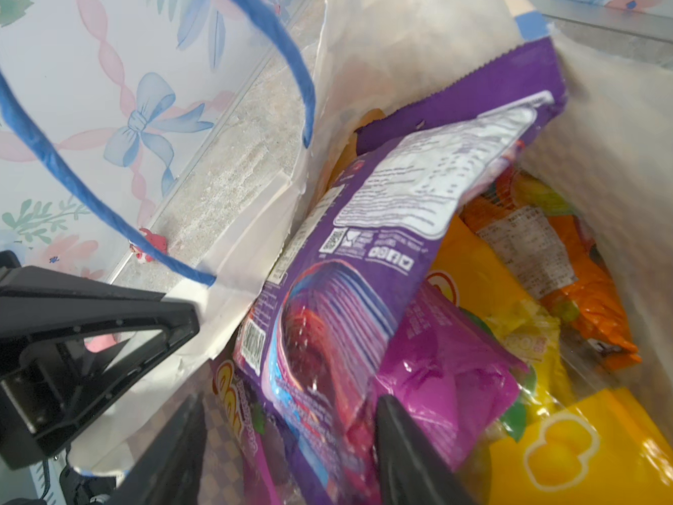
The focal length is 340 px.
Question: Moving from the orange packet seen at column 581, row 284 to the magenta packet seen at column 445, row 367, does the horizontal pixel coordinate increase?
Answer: no

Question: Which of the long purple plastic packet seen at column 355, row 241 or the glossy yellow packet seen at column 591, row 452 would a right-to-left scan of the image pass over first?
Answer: the glossy yellow packet

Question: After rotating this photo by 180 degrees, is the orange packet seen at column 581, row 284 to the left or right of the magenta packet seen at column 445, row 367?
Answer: left

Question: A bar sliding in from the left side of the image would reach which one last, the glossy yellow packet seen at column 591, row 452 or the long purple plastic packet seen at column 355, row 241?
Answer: the glossy yellow packet

